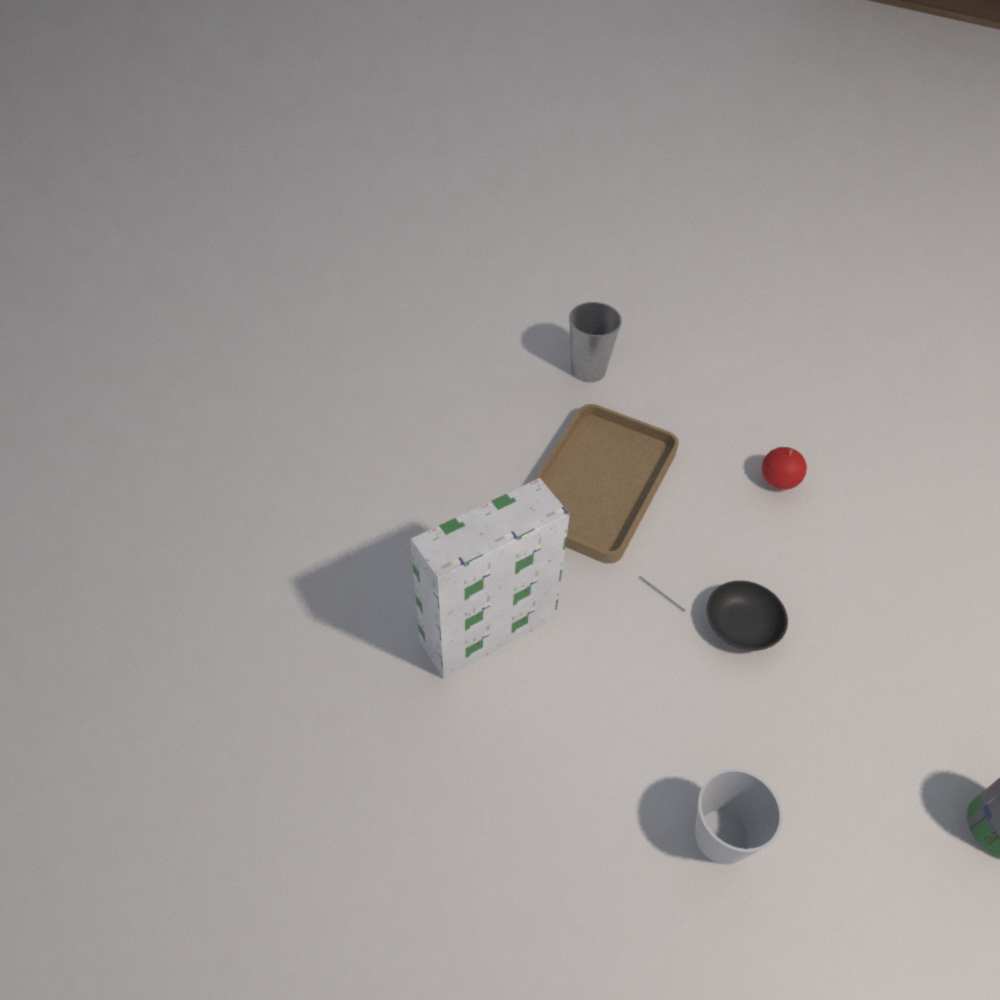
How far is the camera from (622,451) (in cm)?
130.6

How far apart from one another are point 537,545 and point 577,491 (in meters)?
0.301

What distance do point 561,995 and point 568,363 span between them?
895mm

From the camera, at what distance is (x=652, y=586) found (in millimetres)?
1161

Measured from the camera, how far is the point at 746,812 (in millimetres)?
960

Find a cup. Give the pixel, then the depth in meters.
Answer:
(592, 347), 1.330 meters

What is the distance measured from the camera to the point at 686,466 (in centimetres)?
129.5

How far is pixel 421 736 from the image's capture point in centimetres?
103.0

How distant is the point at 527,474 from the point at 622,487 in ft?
0.446

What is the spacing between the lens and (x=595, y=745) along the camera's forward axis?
1028 mm

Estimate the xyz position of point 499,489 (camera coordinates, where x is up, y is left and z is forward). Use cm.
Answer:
(1.5, 0.1, 126.1)

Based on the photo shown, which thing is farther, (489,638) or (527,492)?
(489,638)

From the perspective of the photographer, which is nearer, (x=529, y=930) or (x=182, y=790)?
(x=529, y=930)

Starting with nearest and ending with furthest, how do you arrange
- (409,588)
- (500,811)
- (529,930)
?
(529,930), (500,811), (409,588)

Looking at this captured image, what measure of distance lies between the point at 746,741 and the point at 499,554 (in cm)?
37.4

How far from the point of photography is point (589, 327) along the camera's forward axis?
4.552ft

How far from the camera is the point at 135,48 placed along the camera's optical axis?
2049 millimetres

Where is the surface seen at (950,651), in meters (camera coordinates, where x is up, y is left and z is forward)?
(-0.189, -0.561, 1.114)
